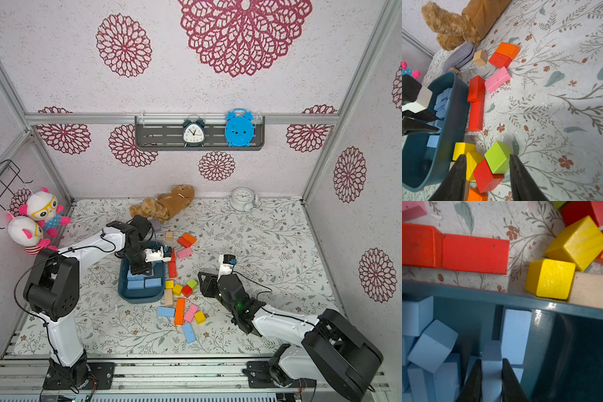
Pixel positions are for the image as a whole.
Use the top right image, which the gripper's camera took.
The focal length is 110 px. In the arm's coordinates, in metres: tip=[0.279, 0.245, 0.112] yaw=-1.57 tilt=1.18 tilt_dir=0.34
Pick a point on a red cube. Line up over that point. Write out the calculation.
Red cube: at (487, 175)
Going straight down, the gripper lands at: (534, 169)
Offset right in the picture ≈ -0.056 m
Offset up in the picture ≈ -0.007 m
Picture right, in the arm's axes = (cos(yaw), sin(yaw)) = (cos(-1.57), sin(-1.57)) = (0.001, -1.000)
Picture up, in the arm's axes = (-sin(yaw), cos(yaw)) = (1.000, 0.001)
Move = offset right * picture right + offset up * picture up = -0.056 * (0.001, -1.000) + (-0.007) * (1.000, 0.001) = (-0.007, 0.056) m
Goal = tip + move = (0.279, 0.245) + (-0.007, 0.056) = (0.272, 0.301) m
Distance to move = sqrt((-0.007)^2 + 0.056^2) = 0.056 m
Lined up before the move (within 0.02 m)? 0.056 >= 0.02, so no
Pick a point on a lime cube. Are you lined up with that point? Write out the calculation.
Lime cube: at (498, 157)
Going straight down, the gripper lands at: (534, 169)
Offset right in the picture ≈ -0.037 m
Offset up in the picture ≈ 0.013 m
Picture right, in the arm's axes = (cos(yaw), sin(yaw)) = (cos(-1.57), sin(-1.57)) = (0.001, -1.000)
Picture up, in the arm's axes = (-sin(yaw), cos(yaw)) = (1.000, 0.001)
Move = offset right * picture right + offset up * picture up = -0.037 * (0.001, -1.000) + 0.013 * (1.000, 0.001) = (0.013, 0.037) m
Goal = tip + move = (0.279, 0.245) + (0.013, 0.037) = (0.292, 0.282) m
Distance to move = sqrt(0.013^2 + 0.037^2) = 0.039 m
Lined up (within 0.02 m)? 0.039 >= 0.02, so no
